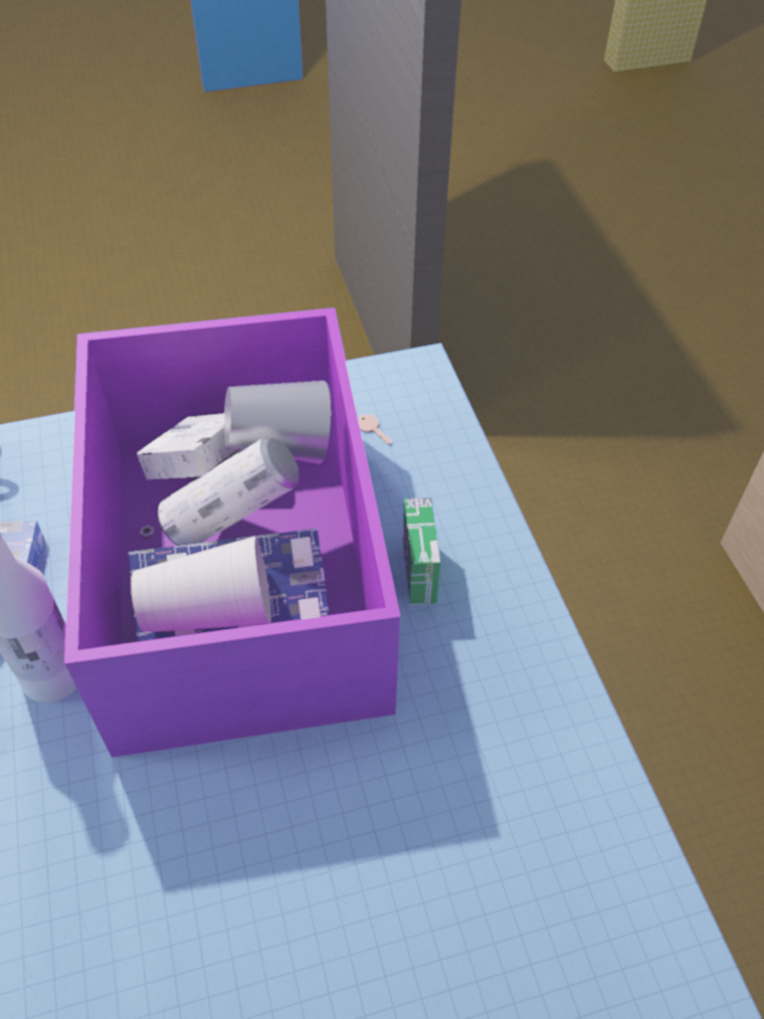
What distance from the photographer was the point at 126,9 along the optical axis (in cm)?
373.1

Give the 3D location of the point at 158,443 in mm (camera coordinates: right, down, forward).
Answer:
(-217, -64, 934)

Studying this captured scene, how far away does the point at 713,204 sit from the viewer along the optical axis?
2951 mm

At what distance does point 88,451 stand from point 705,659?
4.787ft

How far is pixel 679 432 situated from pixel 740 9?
7.809ft

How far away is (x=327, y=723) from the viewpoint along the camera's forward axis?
0.885 meters

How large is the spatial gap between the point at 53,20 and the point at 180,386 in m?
3.323

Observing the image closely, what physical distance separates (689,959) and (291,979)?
315 millimetres

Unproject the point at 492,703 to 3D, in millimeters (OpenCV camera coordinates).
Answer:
(104, 182, 903)

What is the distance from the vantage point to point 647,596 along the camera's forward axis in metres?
2.048

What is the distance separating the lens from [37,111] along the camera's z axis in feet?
10.670

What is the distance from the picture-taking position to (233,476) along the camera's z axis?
33.94 inches

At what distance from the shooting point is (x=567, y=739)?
34.65 inches

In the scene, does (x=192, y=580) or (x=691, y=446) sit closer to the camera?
(x=192, y=580)

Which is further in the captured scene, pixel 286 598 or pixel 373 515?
pixel 286 598

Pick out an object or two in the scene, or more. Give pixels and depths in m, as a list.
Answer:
- cup (280, 417): 0.884 m

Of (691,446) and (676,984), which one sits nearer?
(676,984)

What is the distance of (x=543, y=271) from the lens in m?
2.739
